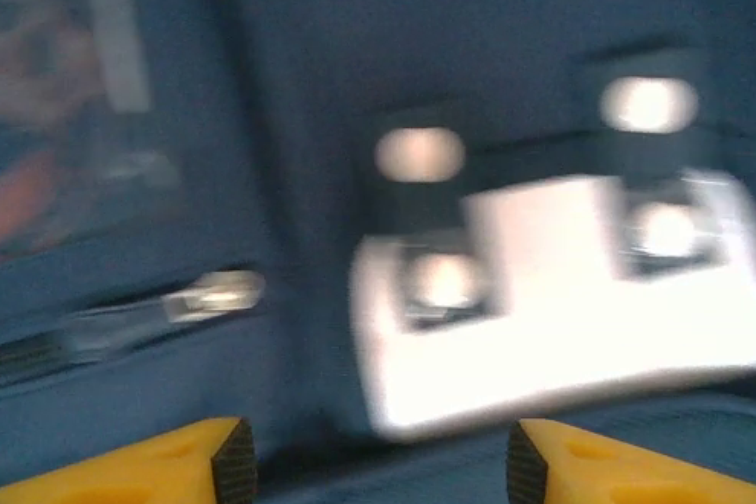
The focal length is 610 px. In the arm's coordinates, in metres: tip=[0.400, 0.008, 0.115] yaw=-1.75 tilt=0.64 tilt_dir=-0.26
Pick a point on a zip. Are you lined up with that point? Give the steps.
Zip: pixel (93, 335)
Going straight down, the gripper lands at: (365, 403)
Error right in the image ≈ -0.070 m
Error up in the image ≈ 0.018 m
Image right, in the arm's axes = (cos(yaw), sin(yaw)) = (cos(-1.75), sin(-1.75)) = (-0.178, -0.984)
Image up, in the arm's axes = (-sin(yaw), cos(yaw)) = (0.984, -0.178)
Move = error right * image right + error up * image up = -0.070 * (-0.178, -0.984) + 0.018 * (0.984, -0.178) = (0.030, 0.066) m
Goal = tip + move = (0.400, 0.008) + (0.030, 0.066) = (0.430, 0.074) m
Distance to move = sqrt(0.030^2 + 0.066^2) = 0.072 m
Lined up (within 0.02 m)? 0.072 >= 0.02, so no
